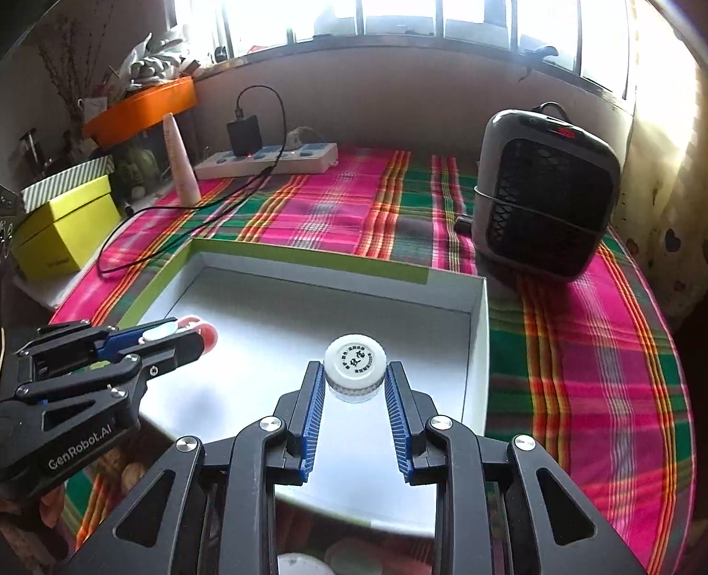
| lens-to-grey fan heater at (545, 195) distance | 6.3 in |
| lens-to-white power strip at (268, 161) distance | 15.0 in |
| lens-to-spot at (502, 359) distance | 6.4 in |
